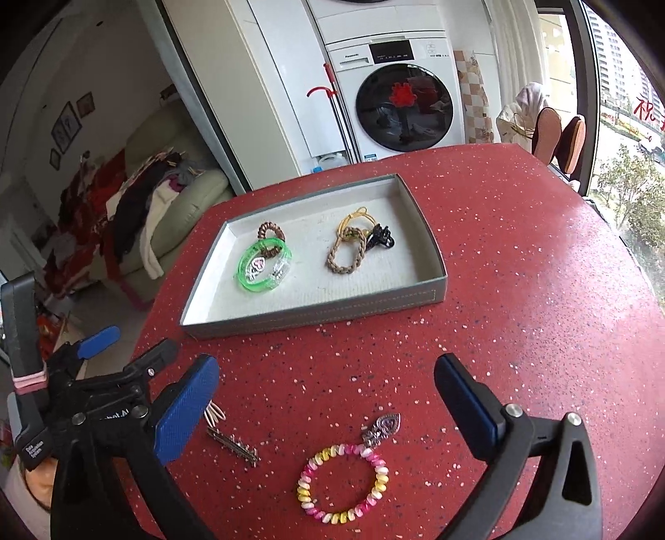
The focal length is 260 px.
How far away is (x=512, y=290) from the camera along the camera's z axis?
20.5cm

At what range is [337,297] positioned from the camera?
26.5cm

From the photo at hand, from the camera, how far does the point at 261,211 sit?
0.389 metres

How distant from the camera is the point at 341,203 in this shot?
37.6cm

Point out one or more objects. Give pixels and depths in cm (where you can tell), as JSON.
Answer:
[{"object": "green bangle", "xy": [264, 266]}, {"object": "grey tray", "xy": [316, 318], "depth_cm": 24.3}, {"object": "pink-yellow coil bracelet", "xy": [343, 484]}, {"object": "red speckled table", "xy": [520, 270], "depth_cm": 21.5}, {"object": "silver clip", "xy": [235, 447], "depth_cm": 18.2}]

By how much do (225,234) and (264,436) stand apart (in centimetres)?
31.6

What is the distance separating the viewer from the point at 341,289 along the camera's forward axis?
0.271m

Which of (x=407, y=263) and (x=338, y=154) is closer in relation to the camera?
(x=407, y=263)

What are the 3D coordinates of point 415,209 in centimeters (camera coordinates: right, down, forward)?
(10.7, -8.7, 28.1)

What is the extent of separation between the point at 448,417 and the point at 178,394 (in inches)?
7.07

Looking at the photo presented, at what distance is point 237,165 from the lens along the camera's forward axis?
1.074 metres

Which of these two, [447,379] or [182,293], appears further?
[182,293]

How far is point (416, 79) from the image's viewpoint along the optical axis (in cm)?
86.3

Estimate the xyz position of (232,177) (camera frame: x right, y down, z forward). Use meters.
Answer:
(-0.459, -0.521, 1.122)

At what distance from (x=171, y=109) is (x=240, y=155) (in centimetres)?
75.7

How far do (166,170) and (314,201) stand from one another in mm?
1097

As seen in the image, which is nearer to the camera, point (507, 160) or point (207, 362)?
point (207, 362)

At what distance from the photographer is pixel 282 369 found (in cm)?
23.2
